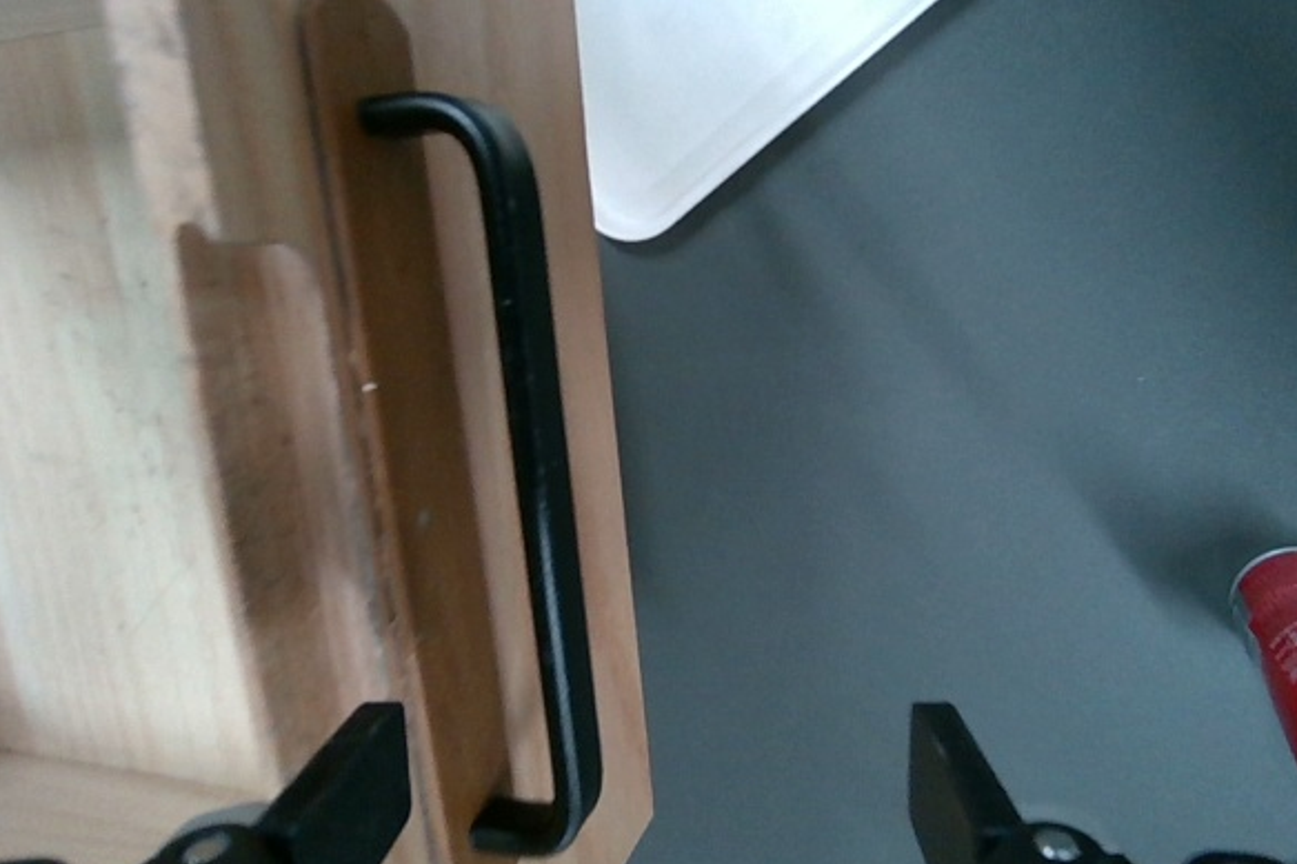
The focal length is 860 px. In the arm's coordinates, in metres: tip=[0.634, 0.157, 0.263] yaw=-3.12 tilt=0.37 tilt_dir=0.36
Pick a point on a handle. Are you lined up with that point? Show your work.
Handle: at (523, 829)
Spot straight below the gripper: (885, 397)
Gap right in the image ≈ -0.041 m
Gap up in the image ≈ -0.049 m
Image right, in the arm's axes = (cos(yaw), sin(yaw)) = (cos(-3.12), sin(-3.12)) = (-1.000, -0.022)
Image up, in the arm's axes = (-sin(yaw), cos(yaw)) = (0.022, -1.000)
Move = gap right × image right + gap up × image up = -0.041 × (-1.000, -0.022) + (-0.049) × (0.022, -1.000) = (0.040, 0.050) m
New position = tip + move = (0.634, 0.157) + (0.040, 0.050) = (0.674, 0.207) m
Distance to move = √(0.040² + 0.050²) = 0.064 m
Lined up (within 0.02 m)? 0.064 ≥ 0.02, so no
